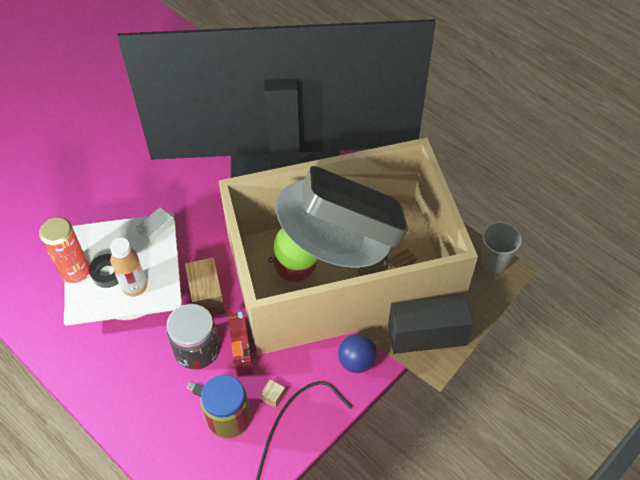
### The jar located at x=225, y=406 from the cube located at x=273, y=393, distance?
~0.4 ft.

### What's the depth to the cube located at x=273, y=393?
~4.7 ft.

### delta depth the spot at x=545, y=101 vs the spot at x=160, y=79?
~3.8 ft.

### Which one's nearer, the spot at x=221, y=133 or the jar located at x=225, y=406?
The jar located at x=225, y=406.

